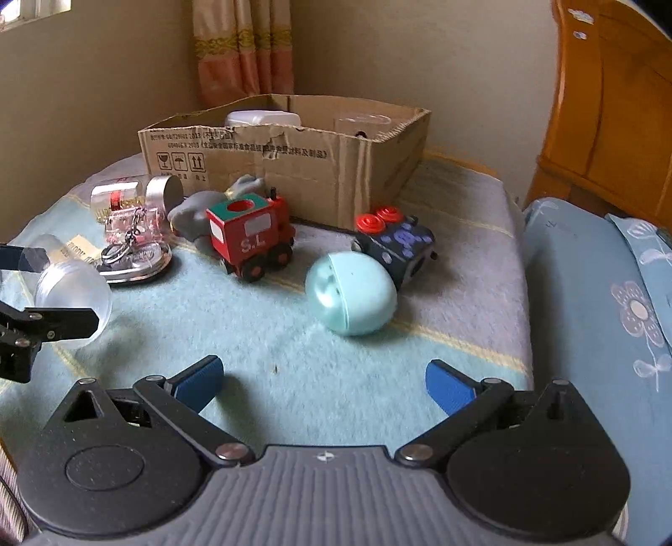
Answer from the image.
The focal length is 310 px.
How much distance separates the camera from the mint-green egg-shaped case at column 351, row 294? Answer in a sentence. Its depth is about 16.5 cm.
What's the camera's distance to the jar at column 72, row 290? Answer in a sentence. The depth is 13.6 cm.
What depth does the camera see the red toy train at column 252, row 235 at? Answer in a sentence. It's about 18.4 cm away.
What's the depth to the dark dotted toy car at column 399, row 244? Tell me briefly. Roughly 19.2 cm from the viewpoint.
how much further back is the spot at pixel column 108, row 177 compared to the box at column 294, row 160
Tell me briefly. 14.0 cm.
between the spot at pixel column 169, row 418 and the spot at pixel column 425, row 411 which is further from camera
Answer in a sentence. It would be the spot at pixel column 425, row 411.
